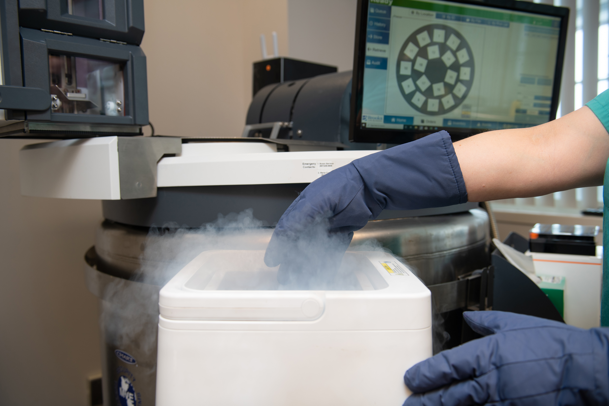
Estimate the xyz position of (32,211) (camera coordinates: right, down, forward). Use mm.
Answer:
(-797, 25, 1084)

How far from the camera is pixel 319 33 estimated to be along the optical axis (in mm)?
1733

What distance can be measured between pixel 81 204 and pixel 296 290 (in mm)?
1079

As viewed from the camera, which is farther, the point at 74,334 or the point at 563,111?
the point at 563,111

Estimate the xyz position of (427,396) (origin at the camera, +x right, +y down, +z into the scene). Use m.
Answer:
(0.12, 0.19, 0.36)

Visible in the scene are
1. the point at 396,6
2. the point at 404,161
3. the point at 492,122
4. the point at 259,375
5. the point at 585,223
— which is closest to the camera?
the point at 259,375

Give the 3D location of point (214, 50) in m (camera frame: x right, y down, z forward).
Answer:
(-0.39, -0.66, 1.60)

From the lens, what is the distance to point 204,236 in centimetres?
59

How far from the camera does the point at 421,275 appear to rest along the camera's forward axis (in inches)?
25.1

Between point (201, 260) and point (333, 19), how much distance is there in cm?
162

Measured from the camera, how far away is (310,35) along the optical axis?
1.69 meters

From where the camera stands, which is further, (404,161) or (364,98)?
(364,98)

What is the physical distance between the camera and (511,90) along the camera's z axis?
930mm

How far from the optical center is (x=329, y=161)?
1.86 ft

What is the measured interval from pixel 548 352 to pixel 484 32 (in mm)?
775

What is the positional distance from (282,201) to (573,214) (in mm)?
1427

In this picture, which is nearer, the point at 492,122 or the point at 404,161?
the point at 404,161

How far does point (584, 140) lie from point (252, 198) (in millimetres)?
495

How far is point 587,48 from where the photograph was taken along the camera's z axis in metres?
1.48

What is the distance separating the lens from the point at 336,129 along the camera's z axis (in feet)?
3.01

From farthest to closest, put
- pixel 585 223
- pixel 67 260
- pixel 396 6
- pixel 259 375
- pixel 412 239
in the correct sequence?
pixel 585 223 → pixel 67 260 → pixel 396 6 → pixel 412 239 → pixel 259 375

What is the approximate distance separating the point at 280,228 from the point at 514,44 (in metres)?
0.81

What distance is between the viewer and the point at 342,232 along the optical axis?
54 cm
